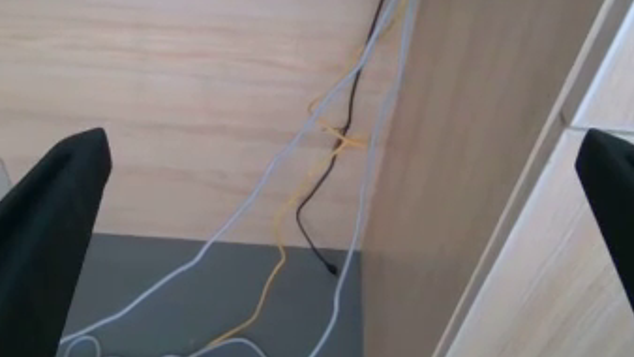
### point (595, 40) further than 60 cm from cam
no

### Depth-wise, which is further back, point (119, 233) or point (246, 70)?
point (119, 233)

### From the camera's point of view, is point (169, 233) or point (62, 233) farther away?
point (169, 233)

### Is point (439, 339) located more distant from the camera compared to point (582, 220)?
yes

### I need the actual distance from point (169, 233) to point (62, 233), not the on-screen one. Use centimeters. Just the number.
123

### Give an estimate of the distance between point (582, 220) and point (119, 233). Use centimeters. Just the number.
103

